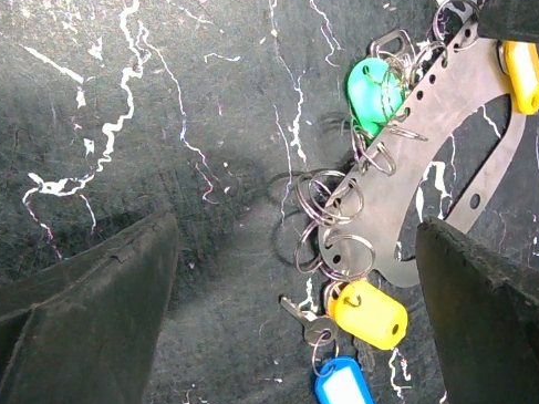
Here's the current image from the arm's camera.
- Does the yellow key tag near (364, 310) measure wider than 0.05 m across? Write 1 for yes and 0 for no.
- 0
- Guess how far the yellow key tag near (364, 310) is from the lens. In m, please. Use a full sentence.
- By my estimate, the yellow key tag near (364, 310) is 0.207 m from the camera.
